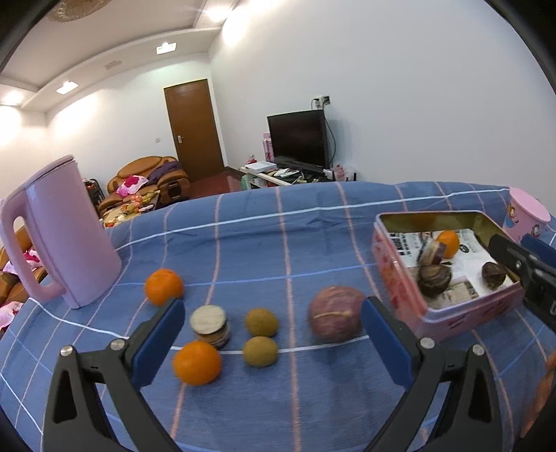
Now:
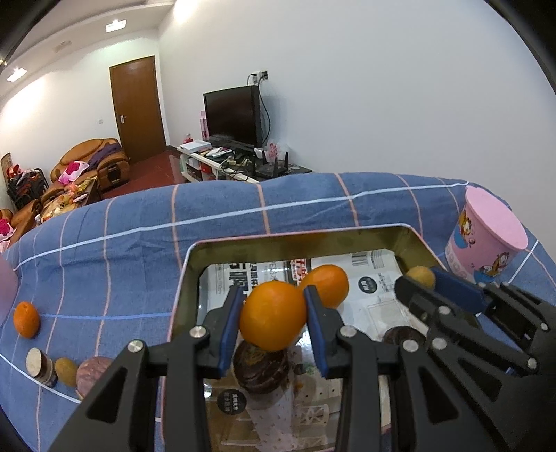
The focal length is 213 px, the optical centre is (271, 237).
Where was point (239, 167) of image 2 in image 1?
hidden
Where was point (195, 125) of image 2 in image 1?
[257, 147]
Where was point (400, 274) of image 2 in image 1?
[479, 244]
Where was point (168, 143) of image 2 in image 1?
[225, 164]
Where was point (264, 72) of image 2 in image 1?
[326, 97]
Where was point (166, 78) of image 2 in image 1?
[221, 101]
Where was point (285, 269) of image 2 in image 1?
[420, 238]
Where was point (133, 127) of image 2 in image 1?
[191, 147]
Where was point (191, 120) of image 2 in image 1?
[250, 142]
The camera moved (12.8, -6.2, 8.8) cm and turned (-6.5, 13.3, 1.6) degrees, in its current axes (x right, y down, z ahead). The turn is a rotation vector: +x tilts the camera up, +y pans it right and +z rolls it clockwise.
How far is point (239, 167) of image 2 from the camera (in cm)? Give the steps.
Match in image 1: hidden, so can't triangulate
Estimated depth ≈ 126.6 cm
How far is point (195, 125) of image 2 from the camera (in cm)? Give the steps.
Match in image 1: (257, 147)
Lens distortion: too large to triangulate
Estimated depth ≈ 228.8 cm
